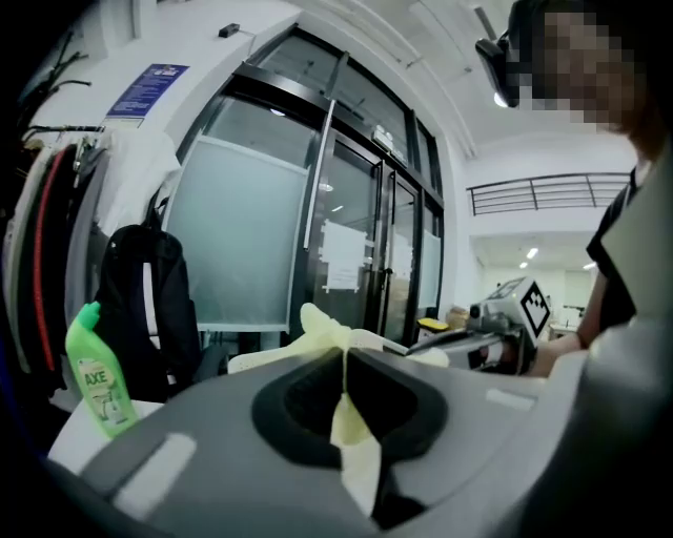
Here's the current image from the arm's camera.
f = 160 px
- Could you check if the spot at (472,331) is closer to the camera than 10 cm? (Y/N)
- N.
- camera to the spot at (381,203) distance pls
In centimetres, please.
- The spot at (381,203) sits about 158 cm away.
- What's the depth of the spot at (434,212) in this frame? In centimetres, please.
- The spot at (434,212) sits about 267 cm away.
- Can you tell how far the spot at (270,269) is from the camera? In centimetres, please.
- Close to 104 cm.
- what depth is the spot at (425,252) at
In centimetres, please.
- 225 cm.
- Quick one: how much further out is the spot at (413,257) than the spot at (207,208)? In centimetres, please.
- Looks like 129 cm.
